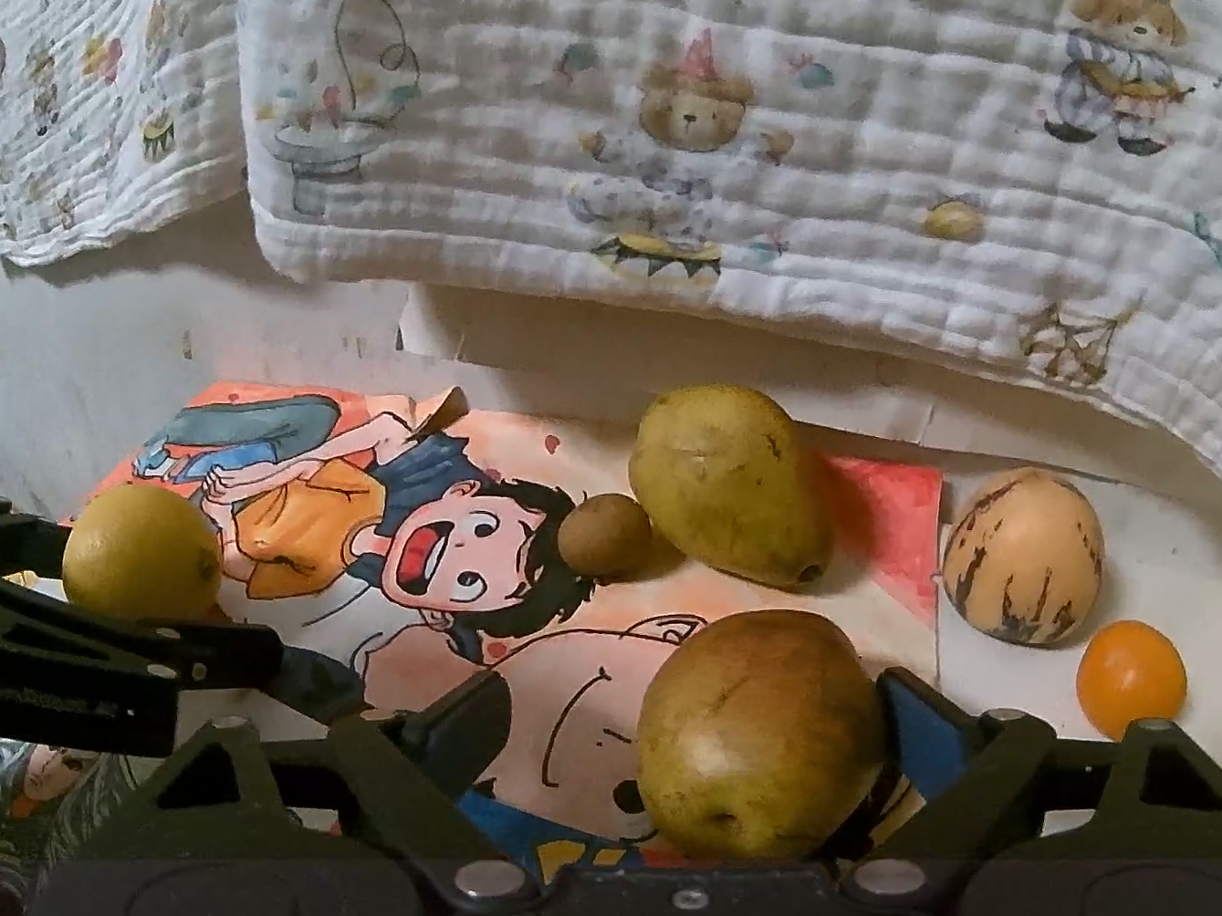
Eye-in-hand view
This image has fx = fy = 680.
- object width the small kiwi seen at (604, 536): 3.0 cm.
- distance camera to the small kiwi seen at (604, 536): 21.2 cm.
